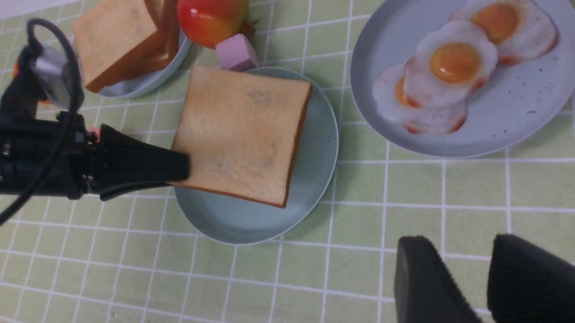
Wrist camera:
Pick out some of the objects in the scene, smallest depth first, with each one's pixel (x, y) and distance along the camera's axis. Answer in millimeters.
1. white plate: [516, 101], 338 mm
2. fried egg: [520, 30], 347 mm
3. fried egg: [453, 61], 349 mm
4. fried egg: [392, 106], 375 mm
5. gray oval plate: [223, 218], 414 mm
6. pink block: [236, 53], 433 mm
7. gray oval plate: [141, 85], 524 mm

